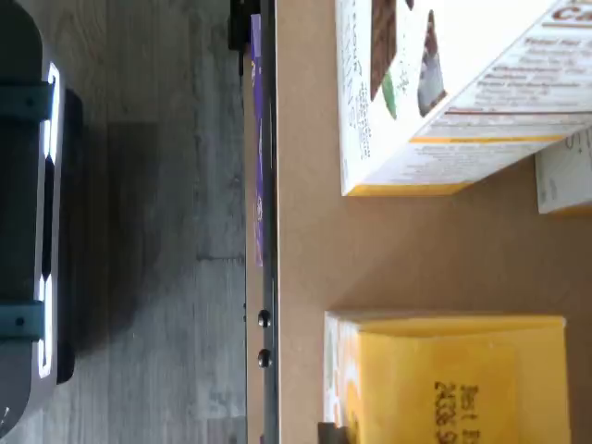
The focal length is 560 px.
(1) Does point (x=356, y=117) or point (x=71, y=339) sit farther from the camera?
Solution: point (x=71, y=339)
(2) Estimate the camera's range to point (x=406, y=164). In millimetres, please. Digits only.
Solution: 191
(3) Taking point (x=437, y=176) as the closer one, how much farther is point (x=129, y=78) in millimetres? Digits only.
Solution: 765
